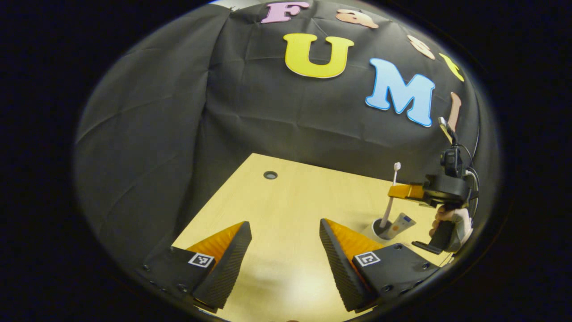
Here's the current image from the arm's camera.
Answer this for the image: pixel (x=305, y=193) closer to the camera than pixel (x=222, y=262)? No.
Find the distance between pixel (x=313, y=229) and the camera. Roughly 370 millimeters from the viewpoint.
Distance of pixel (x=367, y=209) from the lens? It's roughly 441 millimeters from the lens.
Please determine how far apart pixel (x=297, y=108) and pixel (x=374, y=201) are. Around 516 millimeters, point to point.
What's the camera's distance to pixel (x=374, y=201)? Close to 478 millimeters.
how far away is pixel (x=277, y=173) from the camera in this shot Pixel (x=277, y=173) sits about 584 millimeters away.
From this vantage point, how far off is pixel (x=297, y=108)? Maybe 505 millimeters.
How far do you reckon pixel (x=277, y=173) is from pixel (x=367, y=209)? About 394 millimeters, straight-line.
